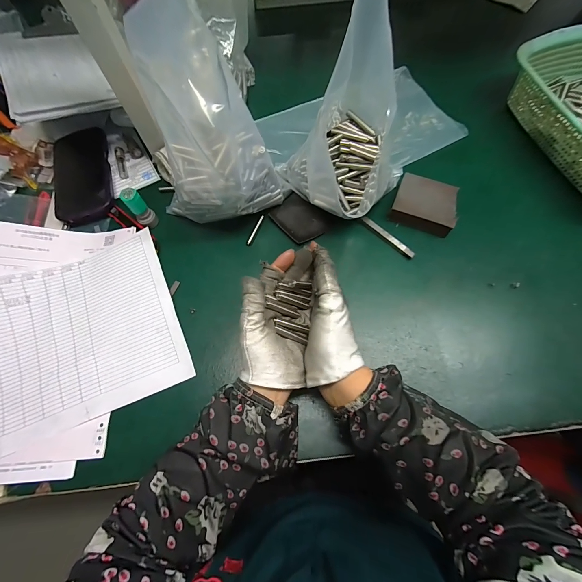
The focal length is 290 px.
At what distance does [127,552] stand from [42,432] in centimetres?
17.5

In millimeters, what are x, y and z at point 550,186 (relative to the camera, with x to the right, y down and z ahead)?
(394, -158, 434)

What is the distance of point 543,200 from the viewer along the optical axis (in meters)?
0.422

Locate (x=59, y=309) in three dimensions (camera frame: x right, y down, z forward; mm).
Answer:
(-290, 23, 359)

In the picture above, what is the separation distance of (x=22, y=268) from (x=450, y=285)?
544 mm

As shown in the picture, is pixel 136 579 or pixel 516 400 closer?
pixel 136 579

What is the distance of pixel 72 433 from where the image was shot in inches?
12.05

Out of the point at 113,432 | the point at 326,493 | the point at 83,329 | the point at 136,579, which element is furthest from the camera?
the point at 326,493

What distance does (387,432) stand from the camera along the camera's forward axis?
24.5 cm

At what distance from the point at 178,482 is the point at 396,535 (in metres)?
0.202

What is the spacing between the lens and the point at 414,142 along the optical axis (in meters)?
0.453

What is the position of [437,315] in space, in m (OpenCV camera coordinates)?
(0.178, 0.030, 0.347)

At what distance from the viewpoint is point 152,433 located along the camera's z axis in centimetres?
30.8

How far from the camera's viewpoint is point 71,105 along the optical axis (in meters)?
0.386

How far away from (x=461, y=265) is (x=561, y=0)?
0.838 m

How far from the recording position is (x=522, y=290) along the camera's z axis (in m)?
0.358

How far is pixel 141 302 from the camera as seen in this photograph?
356 millimetres

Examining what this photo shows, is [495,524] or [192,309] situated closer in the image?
[495,524]

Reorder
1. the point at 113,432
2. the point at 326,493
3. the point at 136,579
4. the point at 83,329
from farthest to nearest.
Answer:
the point at 326,493 → the point at 83,329 → the point at 113,432 → the point at 136,579

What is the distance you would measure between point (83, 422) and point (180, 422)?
4.06 inches

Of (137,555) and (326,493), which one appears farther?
(326,493)

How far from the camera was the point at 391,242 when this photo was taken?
387 millimetres

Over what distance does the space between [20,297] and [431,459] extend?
19.00 inches
